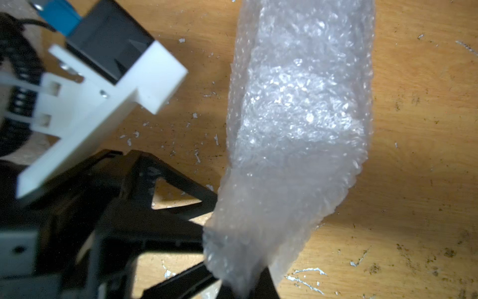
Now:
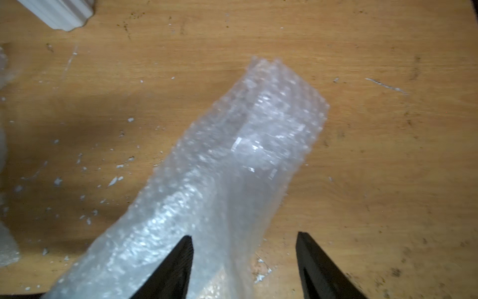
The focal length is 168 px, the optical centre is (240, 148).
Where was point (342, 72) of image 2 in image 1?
[429, 29]
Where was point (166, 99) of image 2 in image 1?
[223, 24]
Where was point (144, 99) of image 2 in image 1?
[198, 19]
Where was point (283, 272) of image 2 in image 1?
[330, 231]
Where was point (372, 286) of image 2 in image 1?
[422, 261]
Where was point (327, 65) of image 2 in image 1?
[414, 18]
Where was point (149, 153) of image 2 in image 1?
[199, 81]
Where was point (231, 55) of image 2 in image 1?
out of view
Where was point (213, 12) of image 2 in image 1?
out of view
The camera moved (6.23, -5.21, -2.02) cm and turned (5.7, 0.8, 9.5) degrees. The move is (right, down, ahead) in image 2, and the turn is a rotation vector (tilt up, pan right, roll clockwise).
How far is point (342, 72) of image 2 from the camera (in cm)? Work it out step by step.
In image 1: (429, 29)
Lens distortion: small, but non-square pixels can throw off triangulation
Depth by eye ≈ 25.7 cm
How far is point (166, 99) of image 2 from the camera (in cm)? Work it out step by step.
In image 1: (223, 24)
Lens distortion: small, but non-square pixels can throw off triangulation
Depth by eye ≈ 24.6 cm
